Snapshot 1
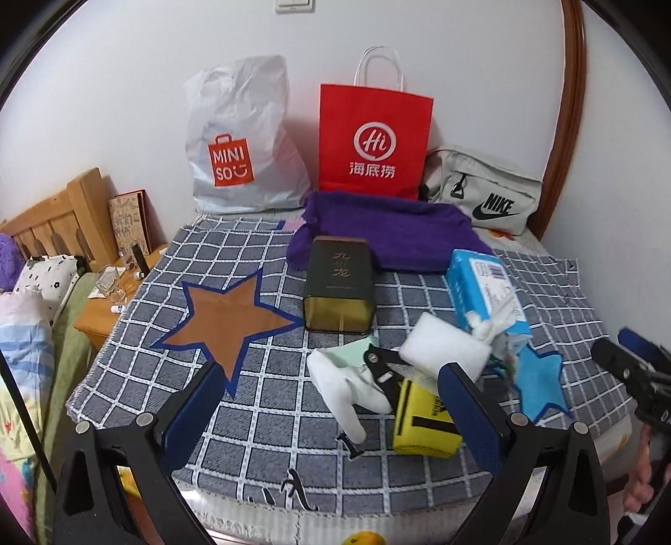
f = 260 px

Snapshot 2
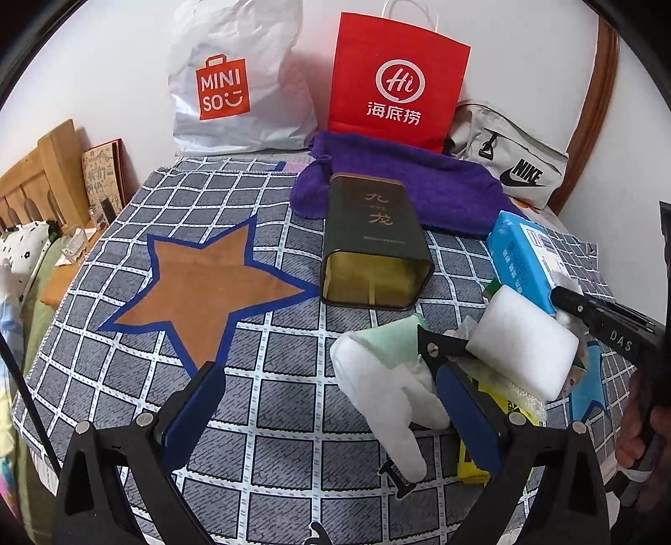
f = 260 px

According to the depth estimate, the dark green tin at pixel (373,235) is 7.0 inches from the camera.
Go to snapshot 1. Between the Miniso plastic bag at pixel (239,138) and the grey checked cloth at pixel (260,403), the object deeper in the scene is the Miniso plastic bag.
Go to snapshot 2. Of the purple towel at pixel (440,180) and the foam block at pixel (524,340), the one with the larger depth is the purple towel.
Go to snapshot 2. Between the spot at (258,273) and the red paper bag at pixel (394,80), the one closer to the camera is the spot at (258,273).
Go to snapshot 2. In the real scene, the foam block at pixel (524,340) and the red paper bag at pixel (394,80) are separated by 16.8 inches, point to point.
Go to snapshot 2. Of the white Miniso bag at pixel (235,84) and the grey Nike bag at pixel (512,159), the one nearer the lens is the white Miniso bag.
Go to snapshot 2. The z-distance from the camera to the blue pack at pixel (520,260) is 8.8 inches.
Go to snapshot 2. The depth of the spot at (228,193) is 11.7 inches.
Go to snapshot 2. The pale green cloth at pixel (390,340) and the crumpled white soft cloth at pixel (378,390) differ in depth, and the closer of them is the crumpled white soft cloth.
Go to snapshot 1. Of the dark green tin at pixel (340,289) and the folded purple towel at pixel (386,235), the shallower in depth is the dark green tin.
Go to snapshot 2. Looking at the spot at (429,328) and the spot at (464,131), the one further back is the spot at (464,131).
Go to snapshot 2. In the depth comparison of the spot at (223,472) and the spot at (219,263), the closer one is the spot at (223,472).
